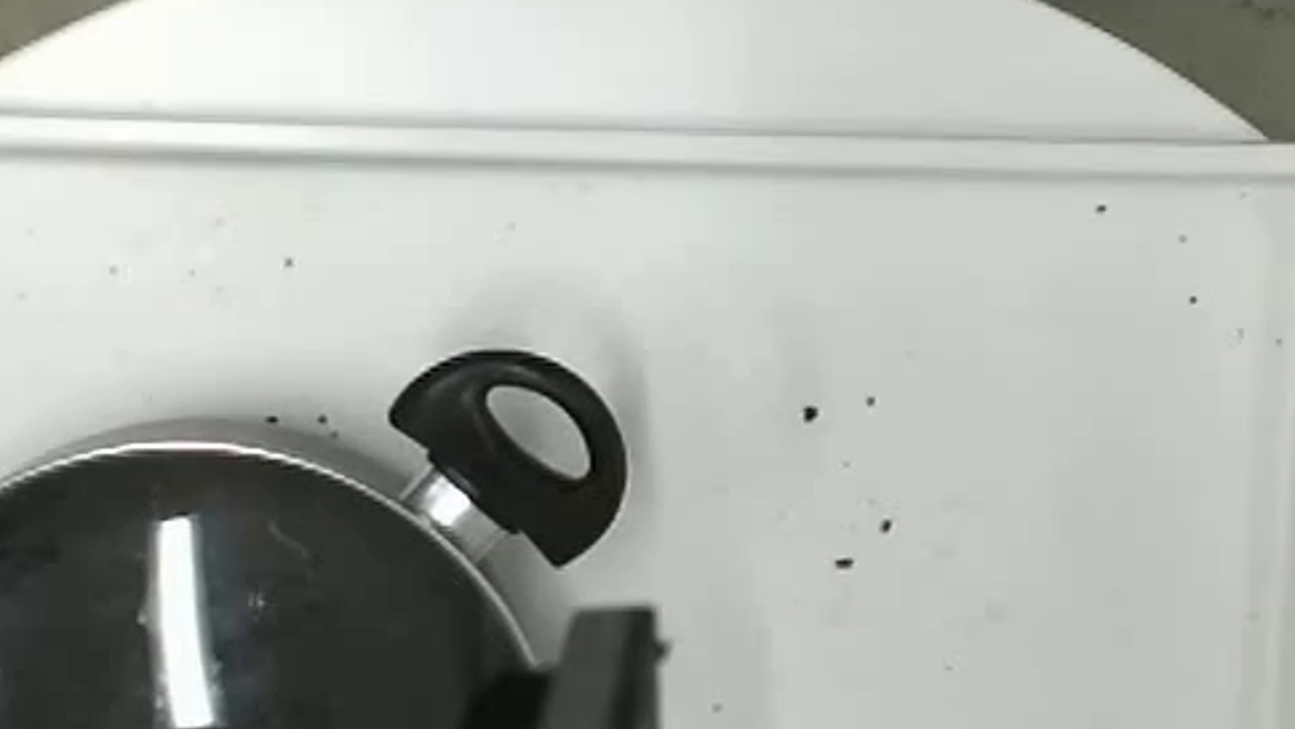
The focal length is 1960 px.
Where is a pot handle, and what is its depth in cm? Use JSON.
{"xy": [575, 506], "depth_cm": 66.8}
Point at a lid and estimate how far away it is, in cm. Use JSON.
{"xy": [44, 698], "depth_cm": 66.0}
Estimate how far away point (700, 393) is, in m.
0.792
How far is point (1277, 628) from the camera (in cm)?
85.3
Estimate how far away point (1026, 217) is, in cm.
80.6
